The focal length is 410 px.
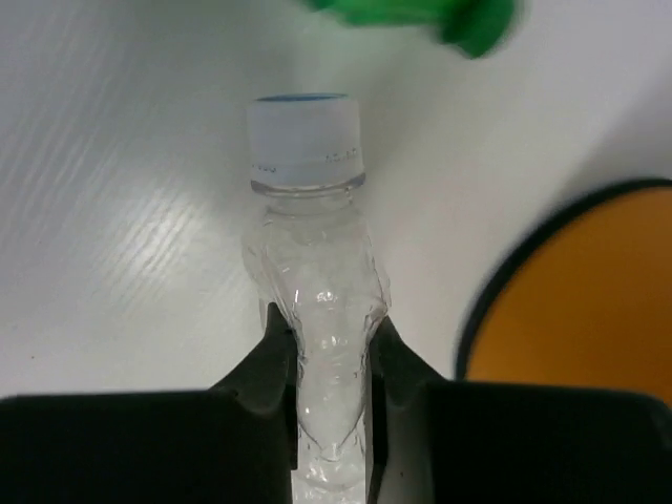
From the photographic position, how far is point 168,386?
0.747 ft

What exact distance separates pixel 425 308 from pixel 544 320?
67 millimetres

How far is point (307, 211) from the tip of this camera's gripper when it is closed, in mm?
39

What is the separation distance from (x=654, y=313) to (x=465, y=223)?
100mm

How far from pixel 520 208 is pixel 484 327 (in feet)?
0.256

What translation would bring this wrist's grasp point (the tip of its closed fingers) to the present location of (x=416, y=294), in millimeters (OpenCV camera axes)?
(46, 1, 98)

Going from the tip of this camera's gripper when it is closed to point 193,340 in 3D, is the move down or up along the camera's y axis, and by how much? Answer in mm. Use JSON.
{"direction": "down", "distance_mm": 23}

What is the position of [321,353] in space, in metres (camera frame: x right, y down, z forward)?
(-0.007, 0.030, 0.131)

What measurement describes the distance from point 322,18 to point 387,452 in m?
0.165

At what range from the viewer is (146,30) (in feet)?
0.514

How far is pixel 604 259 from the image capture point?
22.5cm

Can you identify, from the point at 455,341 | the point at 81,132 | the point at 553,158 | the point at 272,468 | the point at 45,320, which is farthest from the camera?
the point at 455,341

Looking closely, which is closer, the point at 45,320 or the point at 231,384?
the point at 231,384

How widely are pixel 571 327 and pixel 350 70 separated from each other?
0.172 meters

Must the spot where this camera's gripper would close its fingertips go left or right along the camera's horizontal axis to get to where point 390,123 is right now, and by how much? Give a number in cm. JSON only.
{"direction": "right", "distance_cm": 2.5}

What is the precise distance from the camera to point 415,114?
0.656 ft

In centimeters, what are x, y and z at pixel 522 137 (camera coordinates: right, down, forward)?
(9.6, -6.5, 22.1)

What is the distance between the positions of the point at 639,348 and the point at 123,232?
0.245 m

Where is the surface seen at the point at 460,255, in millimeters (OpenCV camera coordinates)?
(69, -1, 244)

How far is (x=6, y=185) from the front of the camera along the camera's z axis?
0.166 m

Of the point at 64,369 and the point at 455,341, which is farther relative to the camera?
the point at 455,341

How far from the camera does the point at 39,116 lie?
159mm

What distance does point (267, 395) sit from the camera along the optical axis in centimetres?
7.4

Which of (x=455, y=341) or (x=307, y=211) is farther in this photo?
(x=455, y=341)

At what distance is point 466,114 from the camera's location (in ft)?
0.679

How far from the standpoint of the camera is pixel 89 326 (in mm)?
201

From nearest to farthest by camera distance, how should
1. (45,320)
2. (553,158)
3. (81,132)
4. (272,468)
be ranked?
(272,468)
(81,132)
(45,320)
(553,158)
